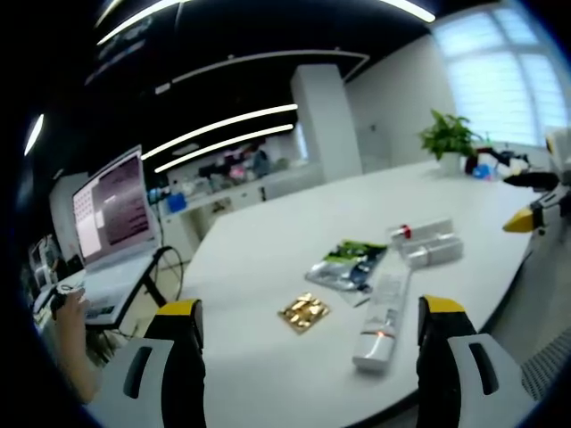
Find the distance between the dark green sachet at x=348, y=264 and the potted plant at x=449, y=141. I need it in inches.
Answer: 34.8
Next, the distance between the surface at x=235, y=282 and the small gold packet at x=303, y=312. I need it in inches.
Answer: 7.7
Distance, the surface at x=382, y=324 to the surface at x=357, y=256? I need it in inches.
Answer: 7.8
How far is the white tube at x=382, y=310 from where the picture was taken? I need it in inches.
Answer: 7.8
So which is further, the white table at x=268, y=241 or the dark green sachet at x=348, y=264?
Answer: white table
Tell me the distance between the white tube at x=382, y=310 and the white table at x=268, y=241. I need it in inches.
Answer: 16.8
What's the range from the camera to the surface at x=353, y=81? I need it in inches.
Answer: 109.7
depth check: the potted plant at x=449, y=141 vs the surface at x=235, y=282, which is farther
Answer: potted plant at x=449, y=141
